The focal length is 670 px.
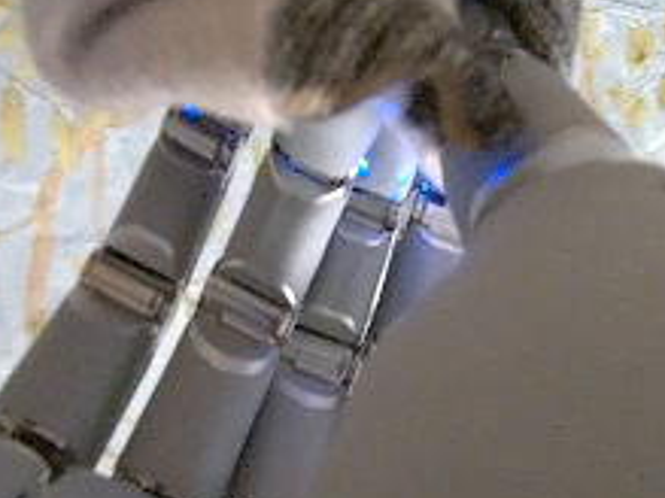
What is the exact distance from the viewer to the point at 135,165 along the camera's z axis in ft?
1.137

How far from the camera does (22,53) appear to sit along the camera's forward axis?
31.3 centimetres

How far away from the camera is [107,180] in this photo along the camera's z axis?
340 millimetres

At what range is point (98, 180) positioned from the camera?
338 mm

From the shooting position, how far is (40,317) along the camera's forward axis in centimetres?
33.0

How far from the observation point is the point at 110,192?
341 millimetres

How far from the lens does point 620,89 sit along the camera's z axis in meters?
0.542
